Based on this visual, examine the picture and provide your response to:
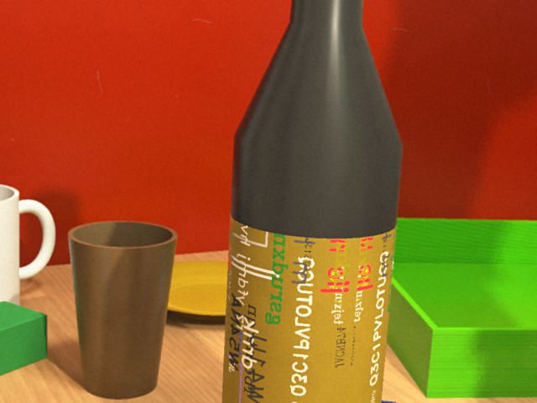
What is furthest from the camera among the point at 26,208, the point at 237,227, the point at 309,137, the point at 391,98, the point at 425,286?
the point at 391,98

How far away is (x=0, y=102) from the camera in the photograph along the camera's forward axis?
77.0 cm

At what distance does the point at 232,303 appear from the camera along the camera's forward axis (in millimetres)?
404

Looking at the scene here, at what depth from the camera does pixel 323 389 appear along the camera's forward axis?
389 millimetres

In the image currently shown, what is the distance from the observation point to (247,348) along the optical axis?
15.60 inches

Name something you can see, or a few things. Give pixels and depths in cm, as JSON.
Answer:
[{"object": "cup", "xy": [121, 303], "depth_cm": 53.7}]

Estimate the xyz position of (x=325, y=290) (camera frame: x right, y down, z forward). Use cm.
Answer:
(2.4, 3.7, 37.9)

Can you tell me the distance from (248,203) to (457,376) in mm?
262

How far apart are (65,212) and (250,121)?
469mm

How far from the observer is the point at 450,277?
2.768ft

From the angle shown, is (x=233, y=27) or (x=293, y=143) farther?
(x=233, y=27)

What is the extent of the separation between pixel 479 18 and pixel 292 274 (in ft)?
2.272

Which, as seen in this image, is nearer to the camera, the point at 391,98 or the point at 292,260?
the point at 292,260

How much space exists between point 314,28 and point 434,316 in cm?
40.8

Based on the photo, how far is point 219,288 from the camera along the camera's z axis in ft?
2.530

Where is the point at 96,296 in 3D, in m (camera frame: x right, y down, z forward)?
(-0.103, 0.057, 0.537)

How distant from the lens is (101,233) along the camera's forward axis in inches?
22.98

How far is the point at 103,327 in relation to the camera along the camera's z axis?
0.542 metres
